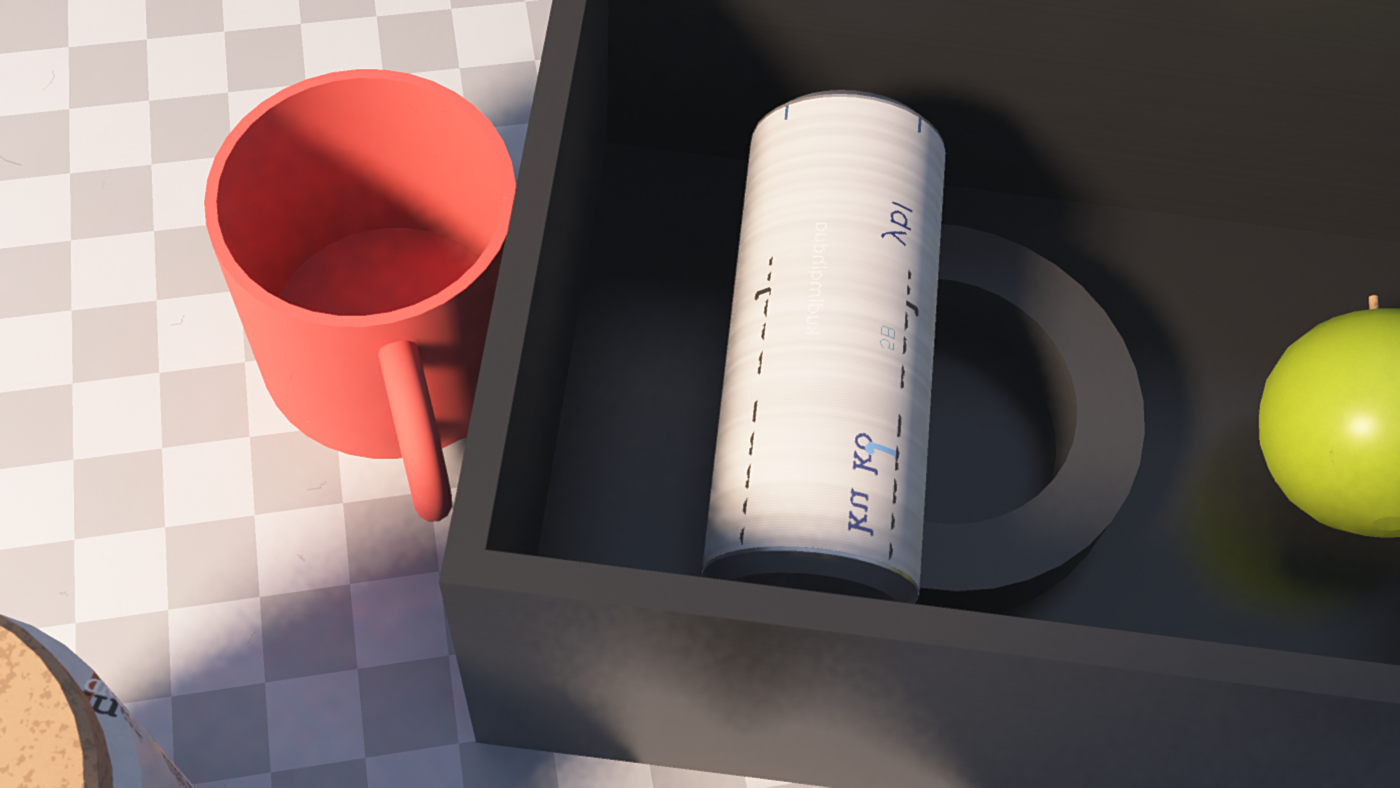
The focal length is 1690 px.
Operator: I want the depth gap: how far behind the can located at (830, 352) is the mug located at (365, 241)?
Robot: Roughly 96 mm.
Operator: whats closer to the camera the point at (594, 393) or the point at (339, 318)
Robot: The point at (339, 318) is nearer.
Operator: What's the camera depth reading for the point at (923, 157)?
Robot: Maybe 442 mm.
